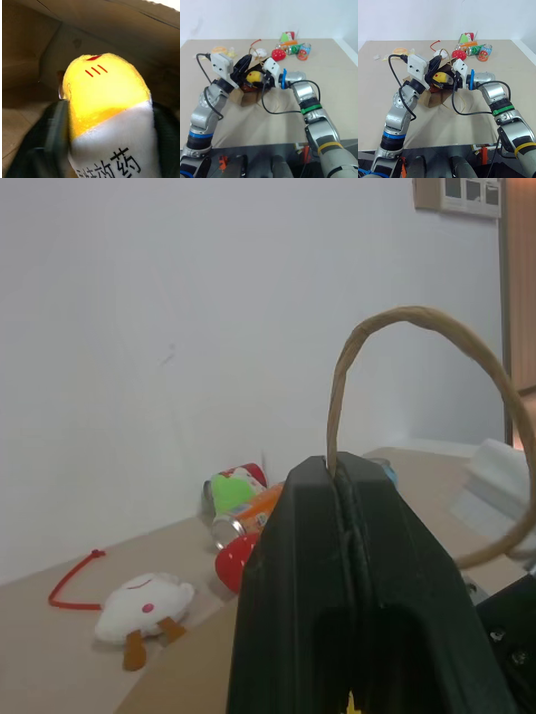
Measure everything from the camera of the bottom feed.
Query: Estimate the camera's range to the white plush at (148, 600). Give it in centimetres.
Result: 41.3
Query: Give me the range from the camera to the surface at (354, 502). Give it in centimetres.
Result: 7.1
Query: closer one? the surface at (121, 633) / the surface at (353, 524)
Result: surface at (353, 524)
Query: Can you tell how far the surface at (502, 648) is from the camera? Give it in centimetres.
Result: 14.2
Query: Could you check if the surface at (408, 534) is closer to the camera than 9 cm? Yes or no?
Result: Yes
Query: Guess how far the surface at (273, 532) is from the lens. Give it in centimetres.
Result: 7.1
